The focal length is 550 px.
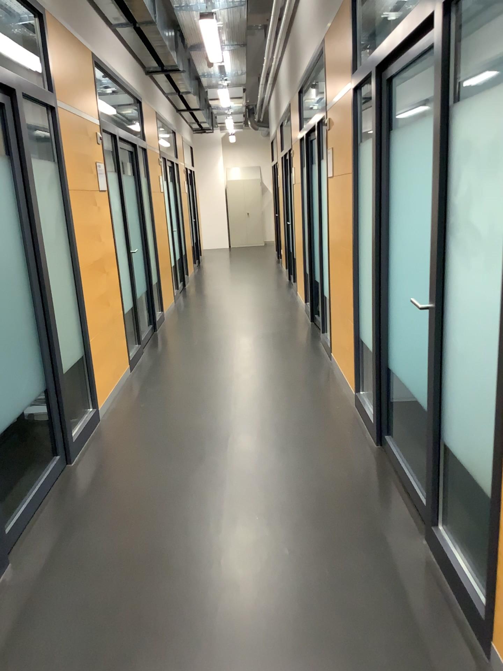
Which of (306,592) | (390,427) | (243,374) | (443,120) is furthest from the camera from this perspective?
(243,374)

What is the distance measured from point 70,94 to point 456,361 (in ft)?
9.51

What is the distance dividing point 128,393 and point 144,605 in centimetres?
236

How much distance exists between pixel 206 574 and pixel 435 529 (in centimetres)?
98

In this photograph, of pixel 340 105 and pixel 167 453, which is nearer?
pixel 167 453

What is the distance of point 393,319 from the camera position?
2871 mm

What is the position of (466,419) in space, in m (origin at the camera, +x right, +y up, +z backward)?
(0.75, -0.32, -1.92)

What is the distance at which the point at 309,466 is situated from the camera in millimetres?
3074

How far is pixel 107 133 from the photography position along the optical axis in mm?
4414

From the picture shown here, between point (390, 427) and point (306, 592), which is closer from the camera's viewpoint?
point (306, 592)

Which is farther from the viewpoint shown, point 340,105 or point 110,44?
point 110,44

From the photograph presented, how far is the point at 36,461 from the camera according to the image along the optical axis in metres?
3.19

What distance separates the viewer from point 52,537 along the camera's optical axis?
254 cm

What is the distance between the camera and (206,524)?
102 inches

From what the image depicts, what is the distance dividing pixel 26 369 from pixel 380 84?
7.49 feet

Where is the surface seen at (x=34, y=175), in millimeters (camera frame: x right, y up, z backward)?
(-1197, 843, -3070)

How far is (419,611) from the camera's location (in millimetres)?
1992

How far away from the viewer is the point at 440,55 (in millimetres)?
1887

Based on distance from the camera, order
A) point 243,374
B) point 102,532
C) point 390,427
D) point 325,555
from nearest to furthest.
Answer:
point 325,555, point 102,532, point 390,427, point 243,374

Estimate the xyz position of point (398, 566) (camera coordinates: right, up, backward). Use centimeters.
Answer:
(59, -95, -223)

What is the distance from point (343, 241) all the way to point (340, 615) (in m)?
2.59

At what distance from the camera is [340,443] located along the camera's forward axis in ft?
11.0

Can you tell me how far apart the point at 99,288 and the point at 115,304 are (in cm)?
38
